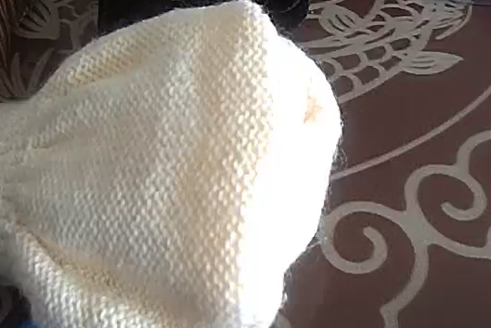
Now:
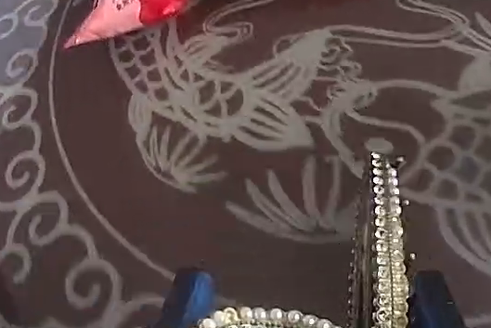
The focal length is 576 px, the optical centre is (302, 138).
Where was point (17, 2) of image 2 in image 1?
out of view
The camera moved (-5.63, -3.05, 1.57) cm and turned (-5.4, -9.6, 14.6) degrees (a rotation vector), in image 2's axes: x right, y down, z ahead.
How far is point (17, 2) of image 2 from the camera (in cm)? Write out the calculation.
Same point in image 1: out of view, so can't triangulate
Depth by eye: about 23.4 cm
